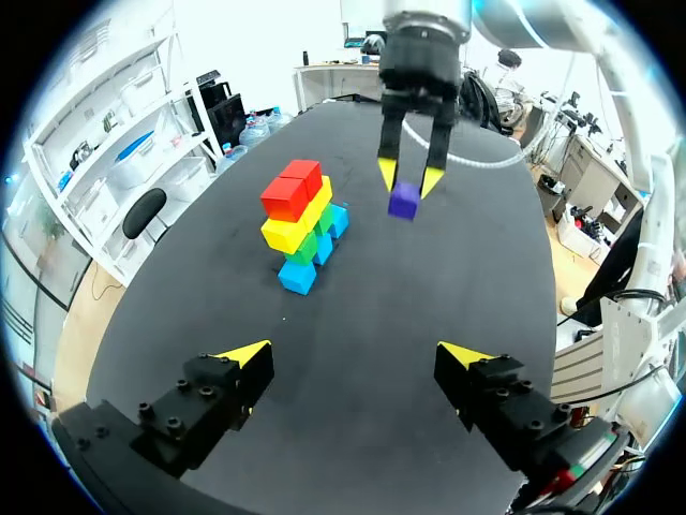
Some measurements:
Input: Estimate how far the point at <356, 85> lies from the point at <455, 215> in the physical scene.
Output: 324.4cm
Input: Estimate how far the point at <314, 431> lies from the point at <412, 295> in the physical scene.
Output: 18.2cm
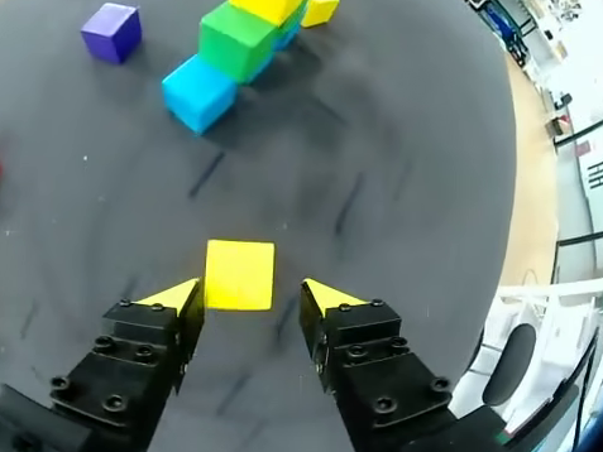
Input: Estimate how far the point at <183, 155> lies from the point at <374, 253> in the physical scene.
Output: 13.4cm
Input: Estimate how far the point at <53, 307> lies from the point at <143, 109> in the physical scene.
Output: 13.7cm
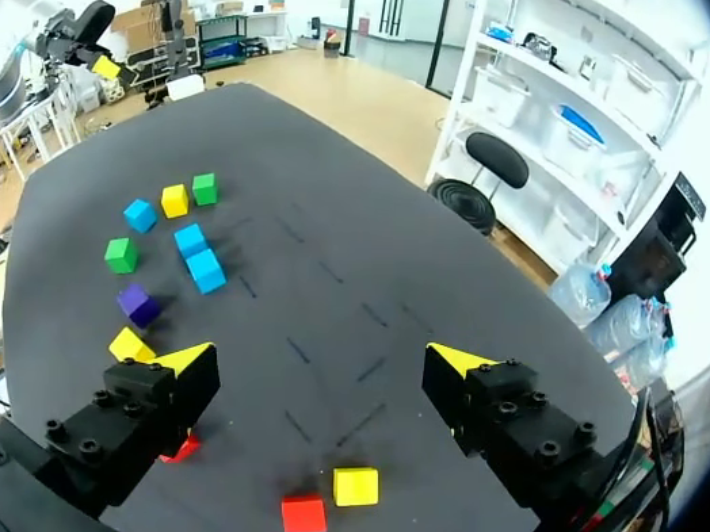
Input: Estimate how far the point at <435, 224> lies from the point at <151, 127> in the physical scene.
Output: 61.2cm
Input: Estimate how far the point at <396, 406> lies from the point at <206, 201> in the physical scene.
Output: 33.9cm
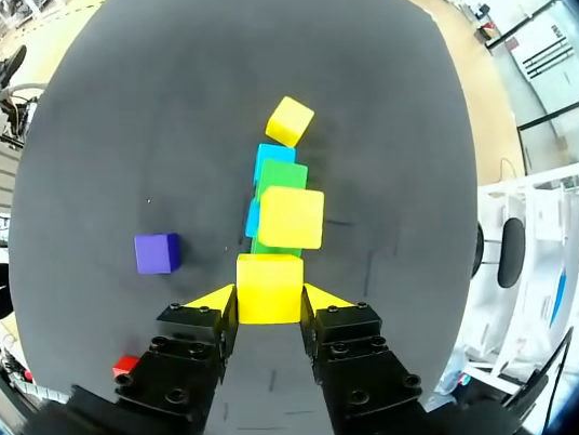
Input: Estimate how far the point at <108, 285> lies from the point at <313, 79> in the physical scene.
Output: 30.4cm
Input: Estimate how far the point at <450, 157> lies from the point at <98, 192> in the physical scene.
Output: 43.2cm
